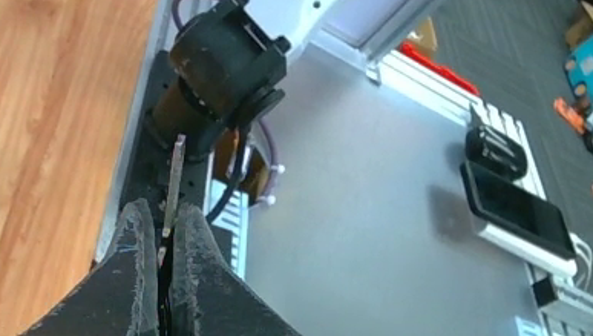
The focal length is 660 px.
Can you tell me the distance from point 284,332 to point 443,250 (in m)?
0.692

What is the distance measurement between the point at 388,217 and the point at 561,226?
26.5cm

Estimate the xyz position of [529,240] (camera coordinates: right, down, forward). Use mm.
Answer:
(257, 80, 813)

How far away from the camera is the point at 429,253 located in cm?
73.3

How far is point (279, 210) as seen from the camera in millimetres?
630

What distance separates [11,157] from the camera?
0.478 meters

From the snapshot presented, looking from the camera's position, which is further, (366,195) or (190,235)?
(366,195)

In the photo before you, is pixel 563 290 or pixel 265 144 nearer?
pixel 265 144

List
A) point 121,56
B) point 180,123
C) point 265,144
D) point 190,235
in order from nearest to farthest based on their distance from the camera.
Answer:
1. point 190,235
2. point 180,123
3. point 121,56
4. point 265,144

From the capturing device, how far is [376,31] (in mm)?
874

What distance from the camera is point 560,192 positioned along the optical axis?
9.826 ft

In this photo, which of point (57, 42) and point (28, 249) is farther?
point (57, 42)

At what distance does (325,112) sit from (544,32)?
11.914ft

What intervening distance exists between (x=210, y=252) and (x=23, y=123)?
0.444 metres

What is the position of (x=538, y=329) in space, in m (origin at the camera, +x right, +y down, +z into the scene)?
(0.253, 0.172, 0.777)

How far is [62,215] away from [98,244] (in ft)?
0.117

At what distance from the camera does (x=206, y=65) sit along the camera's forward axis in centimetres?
49.0

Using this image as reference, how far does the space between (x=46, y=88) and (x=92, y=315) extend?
0.498 m

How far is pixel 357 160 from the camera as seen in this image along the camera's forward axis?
2.469ft

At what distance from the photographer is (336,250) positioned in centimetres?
64.7

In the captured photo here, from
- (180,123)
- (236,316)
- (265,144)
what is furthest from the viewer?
(265,144)

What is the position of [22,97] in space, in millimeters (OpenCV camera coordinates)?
(-225, -58, 515)

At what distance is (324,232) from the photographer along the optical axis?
0.652m
